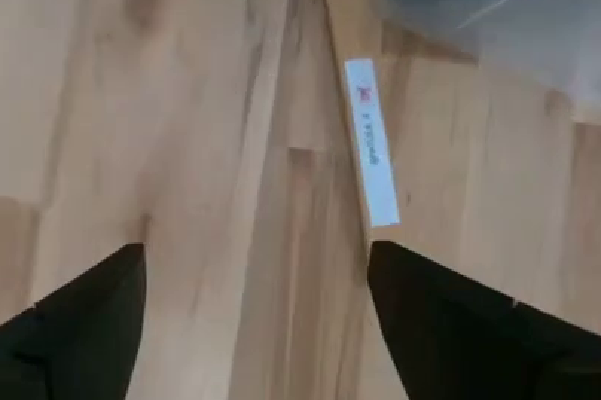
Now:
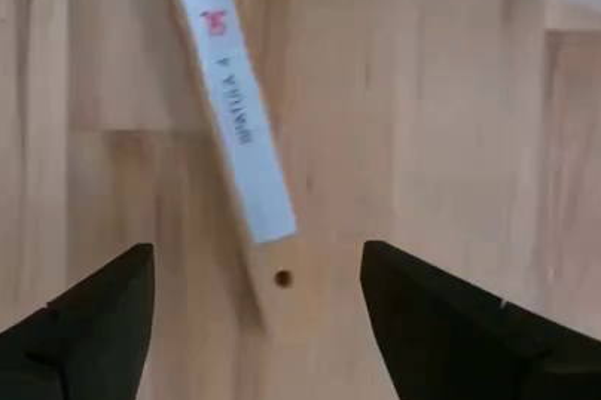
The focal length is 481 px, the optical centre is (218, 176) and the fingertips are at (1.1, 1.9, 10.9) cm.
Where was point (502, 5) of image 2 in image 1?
[545, 104]
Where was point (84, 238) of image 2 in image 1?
[266, 211]
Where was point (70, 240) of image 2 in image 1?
[258, 208]
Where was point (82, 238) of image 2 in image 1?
[265, 210]
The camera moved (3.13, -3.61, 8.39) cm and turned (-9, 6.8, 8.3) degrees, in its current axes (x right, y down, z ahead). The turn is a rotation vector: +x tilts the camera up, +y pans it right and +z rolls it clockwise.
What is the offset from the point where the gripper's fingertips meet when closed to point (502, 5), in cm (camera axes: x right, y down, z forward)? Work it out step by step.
Same point in image 1: (545, 104)
Lens distortion: small
Without the rotation = (545, 104) rotated by (9, -6.8, -8.3) degrees = (461, -10)
Shift in x = 461 - 502 = -41 px
Pixels from centre = 461 - 218 = 243 px
Depth = (focal length * move right - pixels from centre * move ahead) / shift = (481 * 3.13 - 243 * 8.39) / (-41) = (1505.53 - 2038.77) / (-41) = -533.24 / (-41) = 13.0 cm
Right of the camera = (x - centre x) * depth / focal length = (502 - 218) * 13.0 / 481 = 7.7 cm
Down from the camera = (y - centre y) * depth / focal length = (5 - 176) * 13.0 / 481 = -4.6 cm
Offset = (right, down, depth) - fingertips = (7.7, -4.6, 13.0) - (1.1, 1.9, 10.9) = (6.6, -6.5, 2.1) cm
Between the fingers? no
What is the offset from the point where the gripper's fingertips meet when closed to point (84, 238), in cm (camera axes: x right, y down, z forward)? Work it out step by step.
Same point in image 1: (266, 211)
Lens distortion: small
Without the rotation = (266, 211) rotated by (9, -6.8, -8.3) degrees = (208, 132)
Shift in x = 208 - 84 = 124 px
Pixels from centre = 208 - 218 = -10 px
Depth = (focal length * move right - pixels from centre * move ahead) / shift = (481 * 3.13 - (-10) * 8.39) / 124 = (1505.53 - (-83.9)) / 124 = 1589.43 / 124 = 12.8 cm
Right of the camera = (x - centre x) * depth / focal length = (84 - 218) * 12.8 / 481 = -3.6 cm
Down from the camera = (y - centre y) * depth / focal length = (238 - 176) * 12.8 / 481 = 1.6 cm
Offset = (right, down, depth) - fingertips = (-3.6, 1.6, 12.8) - (1.1, 1.9, 10.9) = (-4.7, -0.3, 1.9) cm
Between the fingers? no
